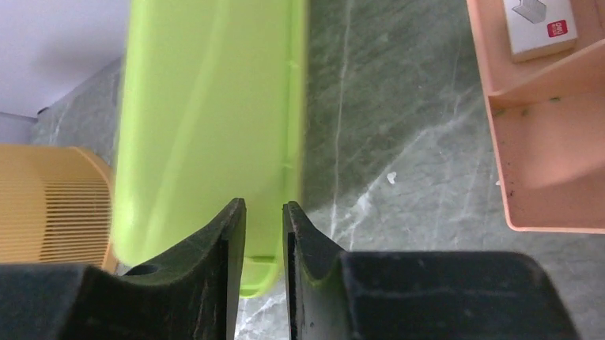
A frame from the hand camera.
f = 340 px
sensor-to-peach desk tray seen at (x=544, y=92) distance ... 20.8 centimetres
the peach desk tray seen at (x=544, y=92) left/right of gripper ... right
